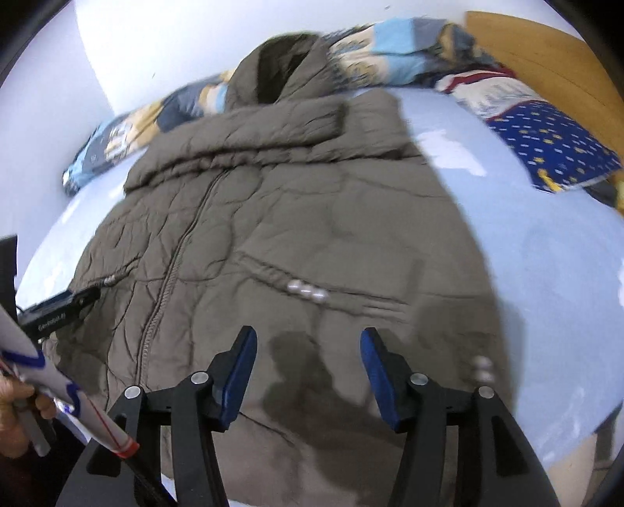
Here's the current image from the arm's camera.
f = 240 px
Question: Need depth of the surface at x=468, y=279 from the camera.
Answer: Roughly 14.0 cm

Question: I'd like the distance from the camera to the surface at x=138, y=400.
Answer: Roughly 5.3 cm

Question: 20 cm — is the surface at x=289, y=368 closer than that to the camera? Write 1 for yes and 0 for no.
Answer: 1

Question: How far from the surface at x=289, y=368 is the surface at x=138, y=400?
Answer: Roughly 10.0 cm

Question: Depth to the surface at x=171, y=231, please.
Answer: Roughly 24.4 cm

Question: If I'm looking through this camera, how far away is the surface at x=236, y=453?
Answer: Roughly 10.9 cm

